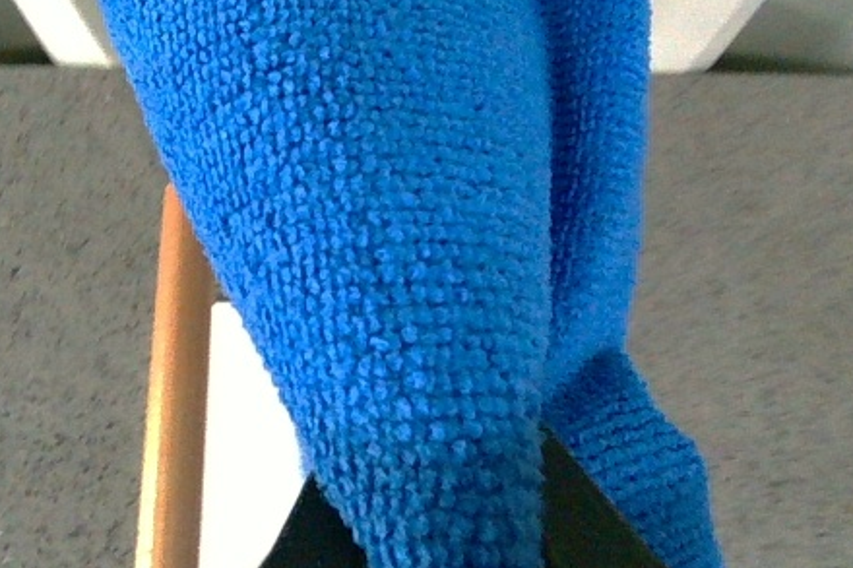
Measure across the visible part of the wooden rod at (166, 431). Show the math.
Real span ≈ 1.3 cm
Opposite edges: (146, 430), (204, 433)
Apparent span = √((204 − 146)² + (433 − 430)²) = 58 px
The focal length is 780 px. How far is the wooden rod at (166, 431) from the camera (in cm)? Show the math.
Distance = focal length × real span / apparent span = 780 × 1.3 / 58 = 17.5 cm
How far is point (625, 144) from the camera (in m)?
0.116
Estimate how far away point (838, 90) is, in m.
0.383
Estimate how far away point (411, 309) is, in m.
0.070
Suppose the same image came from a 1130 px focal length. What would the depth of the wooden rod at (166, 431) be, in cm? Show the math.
Distance = focal length × real span / apparent span = 1130 × 1.3 / 58 = 25.3 cm
